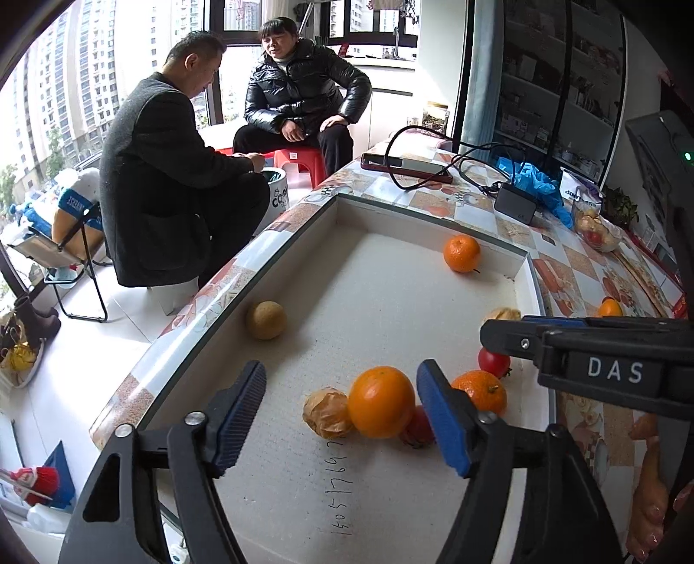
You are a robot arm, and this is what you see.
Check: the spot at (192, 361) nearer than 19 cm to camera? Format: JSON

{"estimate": true}

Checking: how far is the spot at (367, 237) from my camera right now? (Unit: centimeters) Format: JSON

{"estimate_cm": 26.6}

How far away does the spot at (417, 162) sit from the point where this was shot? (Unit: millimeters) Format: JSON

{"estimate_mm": 439}

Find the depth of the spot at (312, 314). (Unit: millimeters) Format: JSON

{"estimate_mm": 193}

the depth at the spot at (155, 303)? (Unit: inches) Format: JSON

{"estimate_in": 35.8}

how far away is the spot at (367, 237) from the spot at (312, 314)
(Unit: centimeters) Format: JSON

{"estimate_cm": 11.3}

